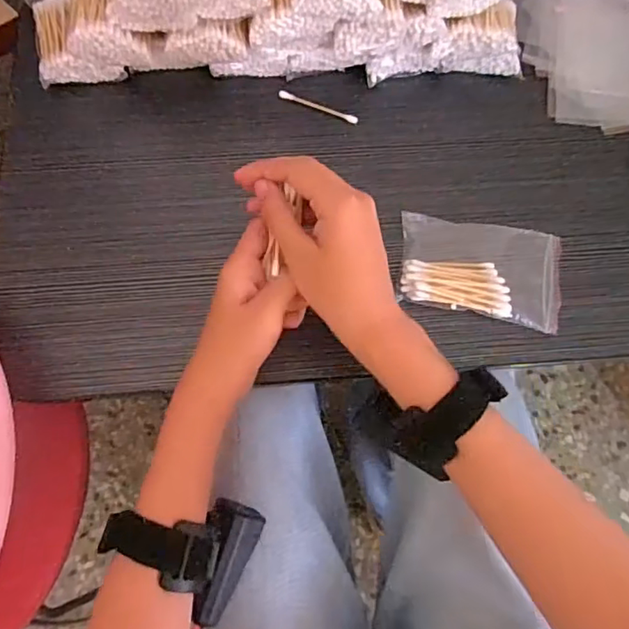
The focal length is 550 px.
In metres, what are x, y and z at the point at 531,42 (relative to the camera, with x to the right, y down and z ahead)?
(0.193, -0.245, 0.479)

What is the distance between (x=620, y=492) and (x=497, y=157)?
25.85 inches

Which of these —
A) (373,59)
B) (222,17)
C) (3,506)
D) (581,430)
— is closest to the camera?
(3,506)

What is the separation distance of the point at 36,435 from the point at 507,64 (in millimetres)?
477

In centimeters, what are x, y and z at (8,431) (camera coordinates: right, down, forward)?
(-18.3, 6.8, 32.5)

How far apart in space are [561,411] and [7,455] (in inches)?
32.54

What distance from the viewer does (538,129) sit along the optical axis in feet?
1.512

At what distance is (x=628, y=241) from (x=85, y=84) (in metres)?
0.463

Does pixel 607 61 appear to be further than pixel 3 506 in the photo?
Yes

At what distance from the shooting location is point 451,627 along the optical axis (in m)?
0.412

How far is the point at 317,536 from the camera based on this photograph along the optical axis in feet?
1.355

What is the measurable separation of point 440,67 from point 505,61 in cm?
5.3

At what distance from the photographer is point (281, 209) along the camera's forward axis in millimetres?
329

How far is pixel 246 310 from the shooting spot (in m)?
0.331

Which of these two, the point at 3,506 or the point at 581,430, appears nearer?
the point at 3,506

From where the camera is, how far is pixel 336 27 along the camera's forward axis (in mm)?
400

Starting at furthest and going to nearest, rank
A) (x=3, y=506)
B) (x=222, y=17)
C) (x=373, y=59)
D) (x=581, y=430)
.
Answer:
(x=581, y=430)
(x=373, y=59)
(x=222, y=17)
(x=3, y=506)

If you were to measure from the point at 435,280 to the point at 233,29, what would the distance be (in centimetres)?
24.3

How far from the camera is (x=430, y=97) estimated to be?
1.515 ft

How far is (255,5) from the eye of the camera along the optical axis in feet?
1.254

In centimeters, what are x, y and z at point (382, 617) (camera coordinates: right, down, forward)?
(5.4, 24.2, 46.1)

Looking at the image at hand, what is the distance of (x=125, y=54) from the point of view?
1.346ft
